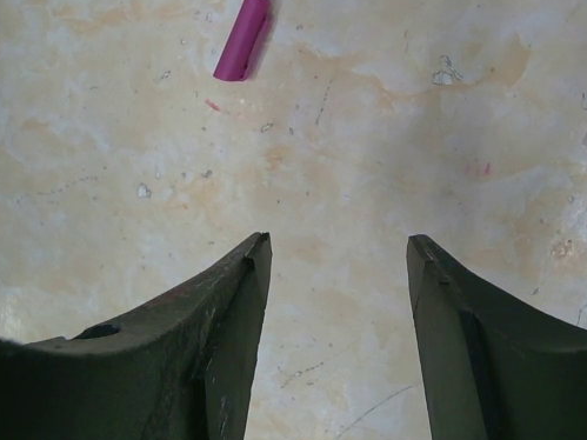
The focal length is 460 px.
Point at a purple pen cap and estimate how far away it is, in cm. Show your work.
Location: (246, 40)
Endpoints: (231, 33), (261, 46)
Size in the image = sqrt((261 - 231)^2 + (46 - 33)^2) = 33 px
Real size ≈ 1.5 cm
Distance from the camera = focal length * real size / size in the image = 460 * 1.5 / 33 = 20.9 cm
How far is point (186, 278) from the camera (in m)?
0.26
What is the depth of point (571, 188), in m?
0.19
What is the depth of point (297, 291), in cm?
23.7
